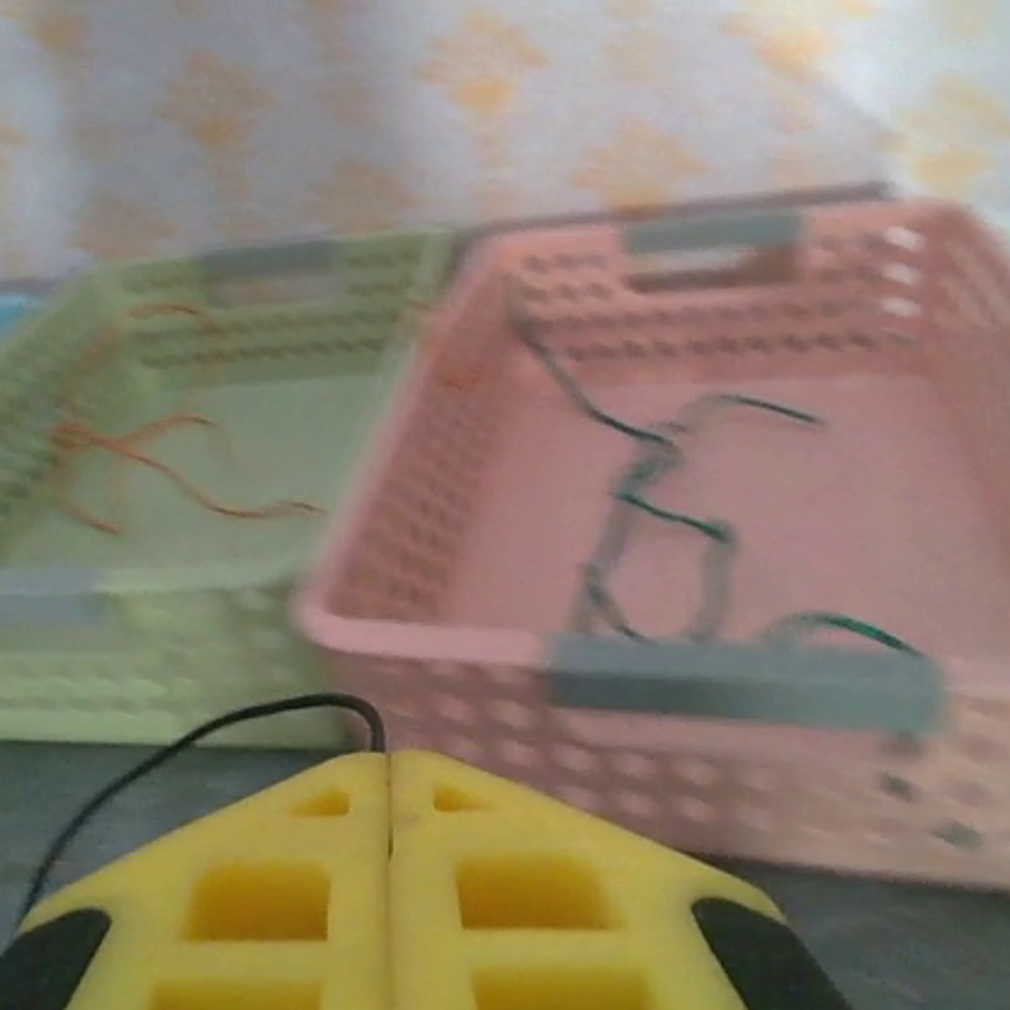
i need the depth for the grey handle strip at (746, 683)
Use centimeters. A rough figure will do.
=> 19 cm or so.
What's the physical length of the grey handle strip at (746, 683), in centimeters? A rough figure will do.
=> I'd guess 8 cm.
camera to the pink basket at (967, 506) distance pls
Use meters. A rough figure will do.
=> Somewhere near 0.35 m.
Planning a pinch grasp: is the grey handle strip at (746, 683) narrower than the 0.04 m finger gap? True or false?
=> True.
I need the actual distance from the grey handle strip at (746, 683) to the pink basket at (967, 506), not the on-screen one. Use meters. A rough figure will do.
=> 0.21 m or so.
